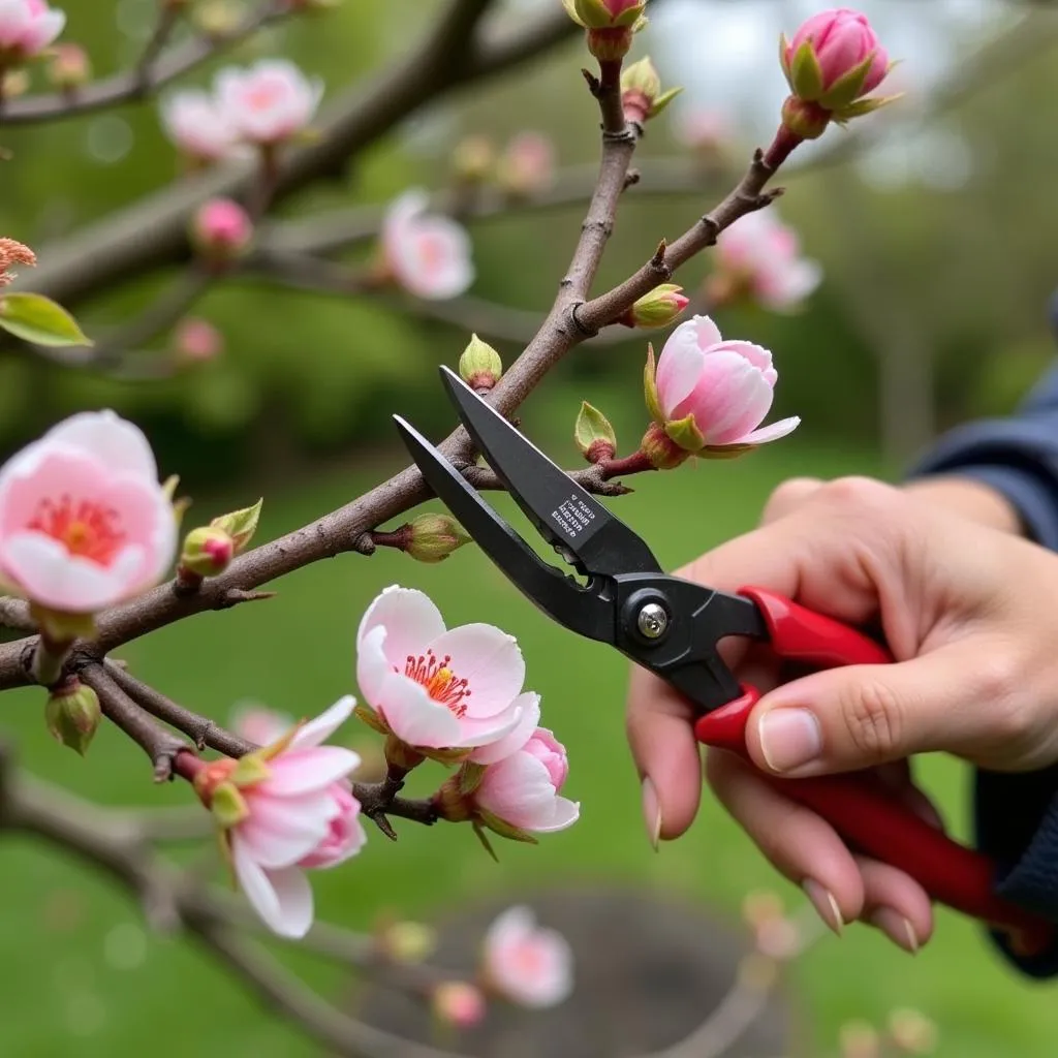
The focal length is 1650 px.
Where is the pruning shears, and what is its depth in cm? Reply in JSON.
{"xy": [691, 643], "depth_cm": 43.8}
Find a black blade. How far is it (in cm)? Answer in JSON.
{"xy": [510, 546], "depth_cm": 38.1}
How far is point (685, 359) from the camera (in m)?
0.34
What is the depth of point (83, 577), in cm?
27.9
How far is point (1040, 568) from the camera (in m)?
0.45
